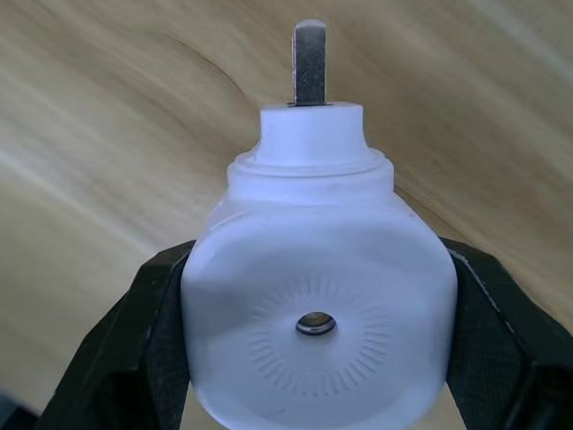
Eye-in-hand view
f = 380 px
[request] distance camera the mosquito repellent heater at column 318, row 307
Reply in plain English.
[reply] Roughly 75 millimeters from the viewpoint.
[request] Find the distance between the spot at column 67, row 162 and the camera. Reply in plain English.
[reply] It's roughly 148 millimeters from the lens.
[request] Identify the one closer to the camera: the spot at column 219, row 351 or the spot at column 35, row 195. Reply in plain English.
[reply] The spot at column 219, row 351, it seems.
